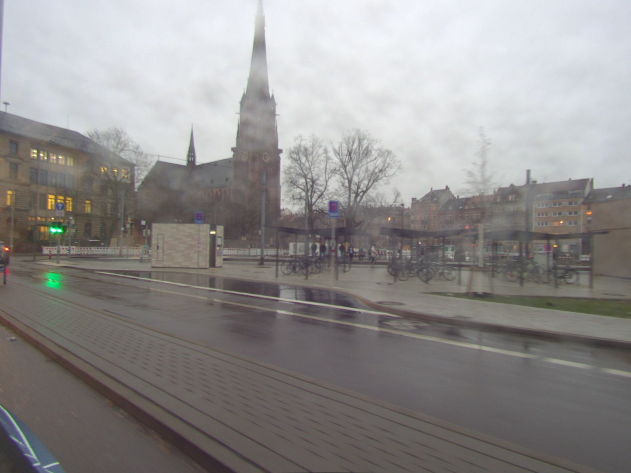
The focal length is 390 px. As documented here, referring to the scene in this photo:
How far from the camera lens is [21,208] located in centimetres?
7137

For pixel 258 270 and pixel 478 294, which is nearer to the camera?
pixel 478 294

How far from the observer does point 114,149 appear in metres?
67.3

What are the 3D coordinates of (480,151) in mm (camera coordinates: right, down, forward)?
(5920, -2953, 13862)

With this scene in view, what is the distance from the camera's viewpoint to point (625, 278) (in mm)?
22492

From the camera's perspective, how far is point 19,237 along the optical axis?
233ft

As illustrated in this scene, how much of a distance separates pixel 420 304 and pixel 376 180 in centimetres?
5449

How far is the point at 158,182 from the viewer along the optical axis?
69.3 metres

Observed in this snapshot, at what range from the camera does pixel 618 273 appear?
22.8 m

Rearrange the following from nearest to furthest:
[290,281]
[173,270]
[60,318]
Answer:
[60,318], [290,281], [173,270]

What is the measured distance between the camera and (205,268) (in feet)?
82.0

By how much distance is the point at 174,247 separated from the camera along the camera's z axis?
25285 millimetres

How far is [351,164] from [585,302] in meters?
51.5

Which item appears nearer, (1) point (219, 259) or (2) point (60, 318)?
(2) point (60, 318)

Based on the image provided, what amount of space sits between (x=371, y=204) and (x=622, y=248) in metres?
41.9

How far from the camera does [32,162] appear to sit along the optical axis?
7369 cm

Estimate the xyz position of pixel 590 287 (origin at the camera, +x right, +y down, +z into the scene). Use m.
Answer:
(12.78, 2.29, 17.80)

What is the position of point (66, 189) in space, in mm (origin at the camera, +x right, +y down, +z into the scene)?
(-40910, -7484, 66387)

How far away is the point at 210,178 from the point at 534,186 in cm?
2164

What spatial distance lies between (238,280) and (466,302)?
10.2m

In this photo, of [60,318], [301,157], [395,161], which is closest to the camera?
[60,318]

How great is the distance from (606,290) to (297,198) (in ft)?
166
